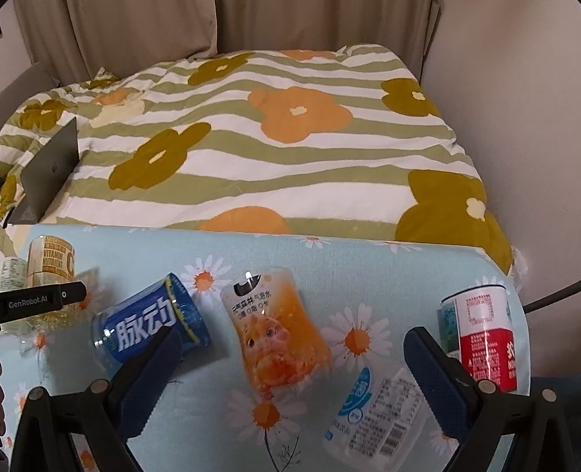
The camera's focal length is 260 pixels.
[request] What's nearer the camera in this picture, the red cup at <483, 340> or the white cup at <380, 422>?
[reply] The white cup, it seems.
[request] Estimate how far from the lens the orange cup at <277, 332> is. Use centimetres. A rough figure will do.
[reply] I'd say 16 cm.
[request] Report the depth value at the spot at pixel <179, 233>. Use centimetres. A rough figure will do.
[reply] 27 cm, roughly.
